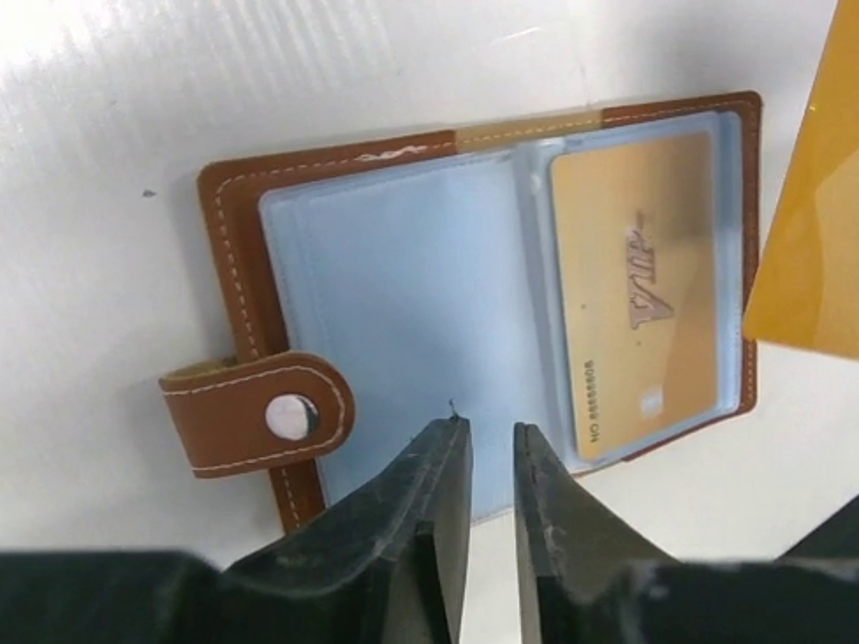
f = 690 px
### Sanity check: how long is the gold card at x=632, y=206 really?
It's about 86 mm long.

### The wallet at x=546, y=270 — depth?
179 mm.

### How far away does the gold card at x=632, y=206 sit from the point where this was shot?
About 186 mm.

